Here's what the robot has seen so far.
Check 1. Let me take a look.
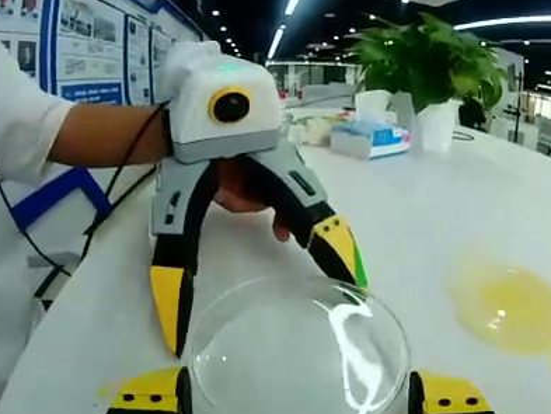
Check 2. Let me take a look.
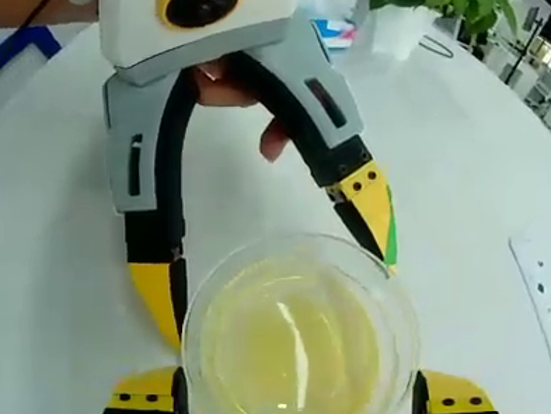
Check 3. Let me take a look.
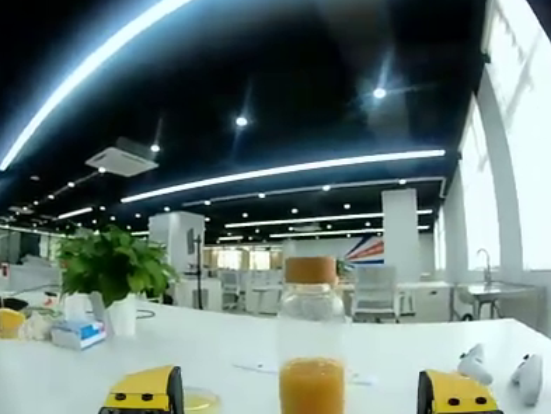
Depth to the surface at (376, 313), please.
Maybe 107.3 inches.

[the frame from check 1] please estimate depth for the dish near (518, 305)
Depth: 5.9 inches.

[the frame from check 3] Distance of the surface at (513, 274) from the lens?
It's 64.9 inches away.

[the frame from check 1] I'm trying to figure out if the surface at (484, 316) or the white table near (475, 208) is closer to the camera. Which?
The surface at (484, 316) is closest.

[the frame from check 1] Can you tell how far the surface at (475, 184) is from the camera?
The camera is 15.3 inches from the surface at (475, 184).

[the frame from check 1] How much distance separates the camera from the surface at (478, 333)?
Its depth is about 5.4 inches.

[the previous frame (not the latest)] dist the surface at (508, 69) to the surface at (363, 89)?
Roughly 156.0 inches.

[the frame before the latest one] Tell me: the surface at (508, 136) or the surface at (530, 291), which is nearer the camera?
That would be the surface at (530, 291).

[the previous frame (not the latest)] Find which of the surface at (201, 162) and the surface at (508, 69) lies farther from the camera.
The surface at (508, 69) is the more distant one.

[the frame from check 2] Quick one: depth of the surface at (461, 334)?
The depth is 6.3 inches.

